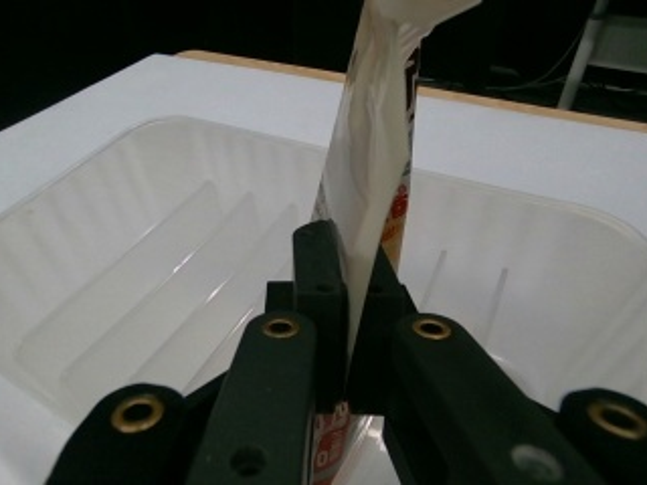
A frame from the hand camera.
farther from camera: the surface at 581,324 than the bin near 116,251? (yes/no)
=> No
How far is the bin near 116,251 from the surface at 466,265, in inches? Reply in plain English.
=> Roughly 6.7in in a straight line.
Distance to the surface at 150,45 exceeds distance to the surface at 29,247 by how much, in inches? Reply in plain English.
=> 39.1in farther.
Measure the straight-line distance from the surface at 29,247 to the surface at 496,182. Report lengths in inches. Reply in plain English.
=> About 11.4in apart.
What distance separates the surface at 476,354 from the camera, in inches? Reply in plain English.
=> Estimated at 2.6in.
